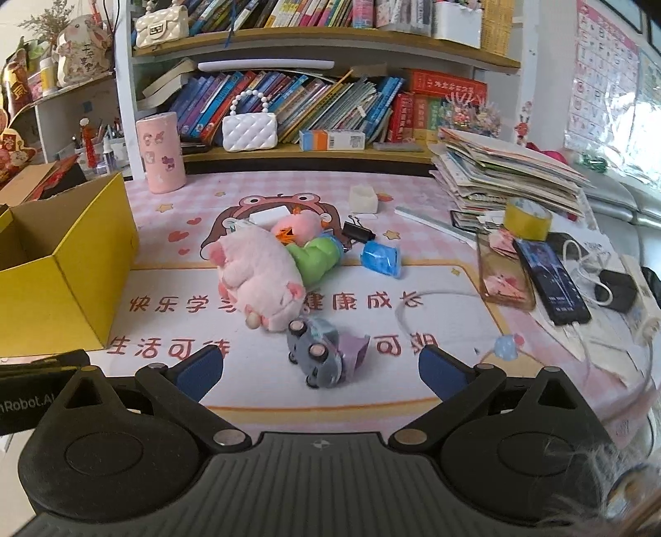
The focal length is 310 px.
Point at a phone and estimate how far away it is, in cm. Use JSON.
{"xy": [565, 306], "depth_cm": 30.2}
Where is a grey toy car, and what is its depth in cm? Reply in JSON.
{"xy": [329, 355], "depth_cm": 23.3}
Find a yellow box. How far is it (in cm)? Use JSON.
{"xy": [70, 247], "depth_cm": 21.9}
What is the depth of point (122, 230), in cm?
35.9
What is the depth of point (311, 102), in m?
0.667
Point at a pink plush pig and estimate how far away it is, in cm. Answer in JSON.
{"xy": [260, 278], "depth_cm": 28.0}
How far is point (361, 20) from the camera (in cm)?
51.4
